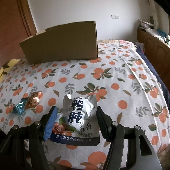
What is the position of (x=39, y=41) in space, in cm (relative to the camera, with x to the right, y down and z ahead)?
(-15.4, -15.4, 21.5)

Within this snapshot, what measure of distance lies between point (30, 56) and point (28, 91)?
0.569 ft

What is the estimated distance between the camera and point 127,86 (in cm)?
17.6

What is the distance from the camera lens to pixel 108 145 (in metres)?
0.097

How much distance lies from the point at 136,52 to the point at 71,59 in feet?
0.967

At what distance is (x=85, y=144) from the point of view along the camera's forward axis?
75 mm

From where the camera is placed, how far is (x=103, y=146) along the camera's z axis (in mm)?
97

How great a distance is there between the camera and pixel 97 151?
3.63 inches

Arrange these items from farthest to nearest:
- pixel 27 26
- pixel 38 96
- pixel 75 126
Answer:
pixel 27 26 → pixel 38 96 → pixel 75 126

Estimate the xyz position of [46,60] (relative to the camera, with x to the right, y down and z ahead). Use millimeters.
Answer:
(-152, -98, 285)

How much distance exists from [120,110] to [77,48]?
21.2cm

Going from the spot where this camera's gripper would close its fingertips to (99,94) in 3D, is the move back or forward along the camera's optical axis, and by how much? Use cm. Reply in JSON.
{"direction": "forward", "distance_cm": 4.1}

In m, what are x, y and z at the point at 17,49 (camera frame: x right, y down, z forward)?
(-0.785, -0.440, 0.636)

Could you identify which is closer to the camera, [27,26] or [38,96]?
[38,96]

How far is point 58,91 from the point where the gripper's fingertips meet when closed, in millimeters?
77

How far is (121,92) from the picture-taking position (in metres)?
0.166

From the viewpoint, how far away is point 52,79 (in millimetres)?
213

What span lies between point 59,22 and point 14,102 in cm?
200.2

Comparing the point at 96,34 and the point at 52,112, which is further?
the point at 96,34

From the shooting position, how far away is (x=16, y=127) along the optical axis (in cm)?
5.1

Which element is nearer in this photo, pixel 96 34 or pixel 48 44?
pixel 96 34

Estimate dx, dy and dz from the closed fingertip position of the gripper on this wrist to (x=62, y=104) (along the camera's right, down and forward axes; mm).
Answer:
(-33, 1, 30)

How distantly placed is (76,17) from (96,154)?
2.043 metres

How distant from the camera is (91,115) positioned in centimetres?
10.6

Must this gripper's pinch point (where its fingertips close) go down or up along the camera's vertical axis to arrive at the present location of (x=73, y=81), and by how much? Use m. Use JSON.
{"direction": "up", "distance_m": 0.048}

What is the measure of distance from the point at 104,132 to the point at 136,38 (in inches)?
91.60

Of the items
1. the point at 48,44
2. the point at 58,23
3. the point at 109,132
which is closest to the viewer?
the point at 109,132
